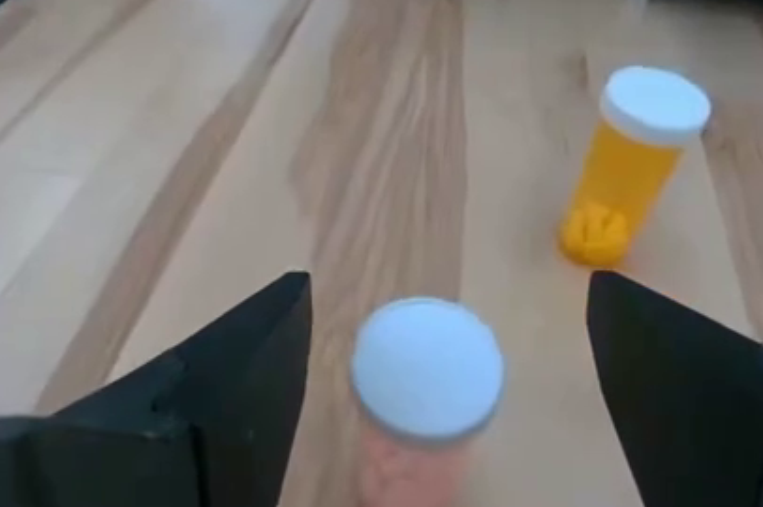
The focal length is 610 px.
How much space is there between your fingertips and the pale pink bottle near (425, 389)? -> 0.7 inches
